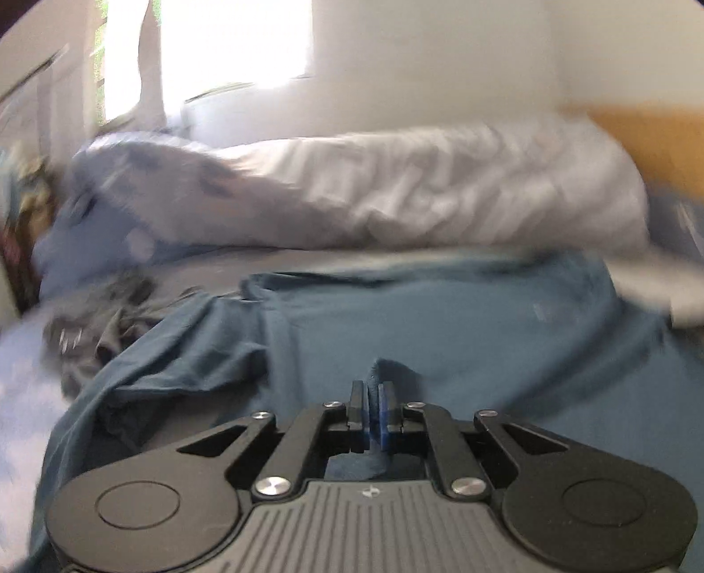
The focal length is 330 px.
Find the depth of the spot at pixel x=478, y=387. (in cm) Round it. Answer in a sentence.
In camera coordinates, the spot at pixel x=478, y=387 has a depth of 23cm.
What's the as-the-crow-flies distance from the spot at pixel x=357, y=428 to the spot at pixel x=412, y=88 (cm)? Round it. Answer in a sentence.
The 3D distance between the spot at pixel x=357, y=428 and the spot at pixel x=412, y=88 comes to 128cm.
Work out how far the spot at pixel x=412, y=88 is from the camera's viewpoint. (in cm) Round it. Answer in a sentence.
The camera is separated from the spot at pixel x=412, y=88 by 108cm.
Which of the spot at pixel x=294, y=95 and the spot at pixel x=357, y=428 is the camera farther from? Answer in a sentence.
Of the pair the spot at pixel x=294, y=95 and the spot at pixel x=357, y=428, the one farther out is the spot at pixel x=294, y=95.
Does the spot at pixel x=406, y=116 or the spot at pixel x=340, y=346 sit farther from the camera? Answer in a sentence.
Of the spot at pixel x=406, y=116 and the spot at pixel x=340, y=346, the one farther from the camera is the spot at pixel x=406, y=116.
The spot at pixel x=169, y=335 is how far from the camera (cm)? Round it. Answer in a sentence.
The z-distance from the camera to the spot at pixel x=169, y=335 is 27cm.
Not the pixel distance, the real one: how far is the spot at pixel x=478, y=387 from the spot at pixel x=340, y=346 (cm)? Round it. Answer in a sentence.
As the crow flies, the spot at pixel x=478, y=387 to the spot at pixel x=340, y=346 is 13cm.
